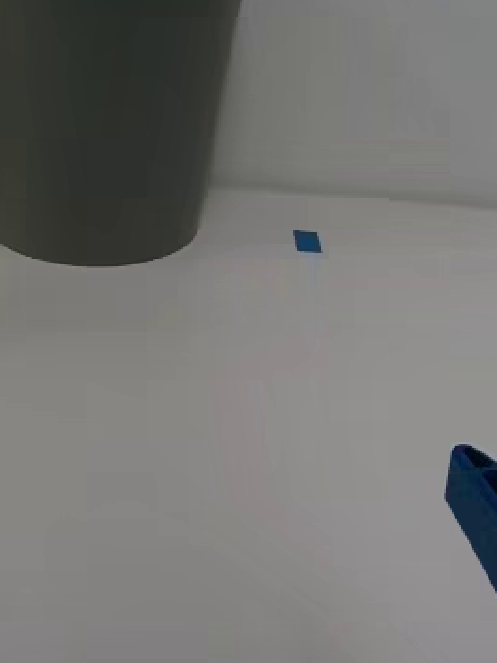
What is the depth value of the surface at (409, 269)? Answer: About 20.9 inches.
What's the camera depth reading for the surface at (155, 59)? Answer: About 16.1 inches.
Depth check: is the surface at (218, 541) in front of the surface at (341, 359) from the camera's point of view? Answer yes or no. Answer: Yes.
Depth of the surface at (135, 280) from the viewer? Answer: About 18.4 inches.
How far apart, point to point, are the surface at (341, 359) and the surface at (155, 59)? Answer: About 7.8 inches.
